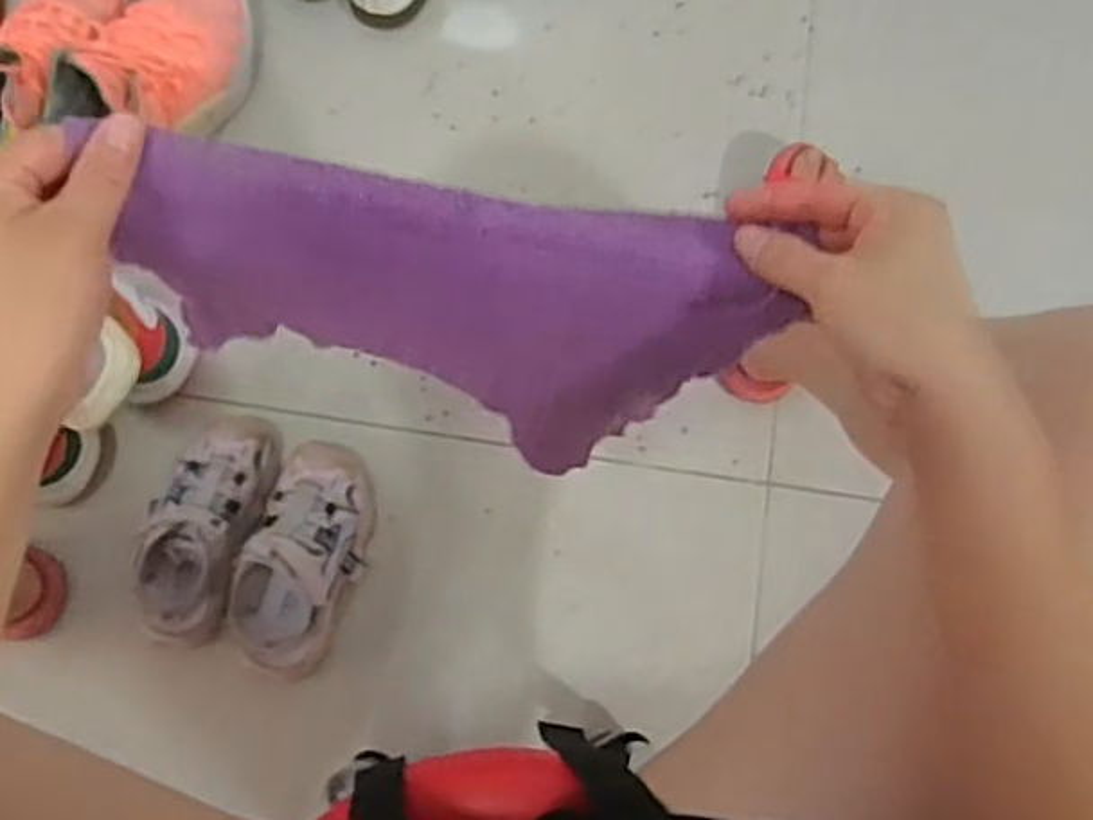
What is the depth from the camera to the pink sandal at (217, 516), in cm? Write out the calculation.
Edges: (243, 416), (156, 638)
Actual size across the view ≈ 21.0 cm
Size in pixels = √((243 - 156)² + (638 - 416)²) = 238 px
Focal length ≈ 1010 px
Distance from the camera = focal length × actual size / size in pixels = 1010 × 21.0 / 238 = 89.1 cm
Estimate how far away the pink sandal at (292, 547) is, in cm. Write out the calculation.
Edges: (351, 449), (257, 666)
Actual size across the view ≈ 20.4 cm
Size in pixels = √((351 - 257)² + (666 - 449)²) = 236 px
Distance from the camera = focal length × actual size / size in pixels = 1010 × 20.4 / 236 = 87.3 cm
